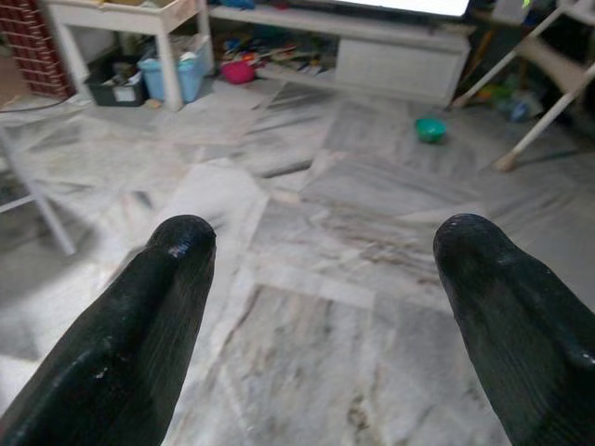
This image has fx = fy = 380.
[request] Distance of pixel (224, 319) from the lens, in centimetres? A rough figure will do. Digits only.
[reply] 92
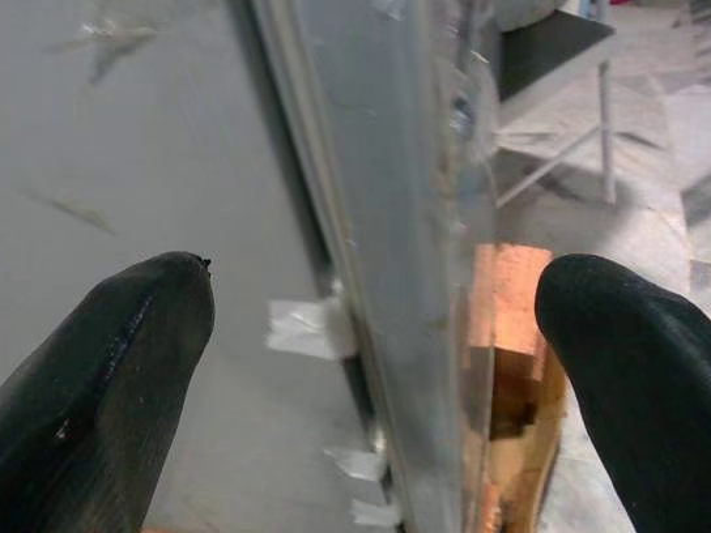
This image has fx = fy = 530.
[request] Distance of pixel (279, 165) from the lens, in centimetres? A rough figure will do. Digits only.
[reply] 16
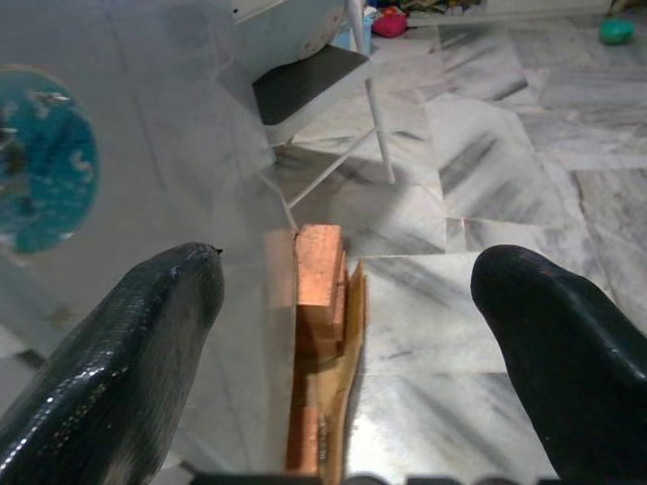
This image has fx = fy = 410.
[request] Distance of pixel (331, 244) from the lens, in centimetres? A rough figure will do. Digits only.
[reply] 84
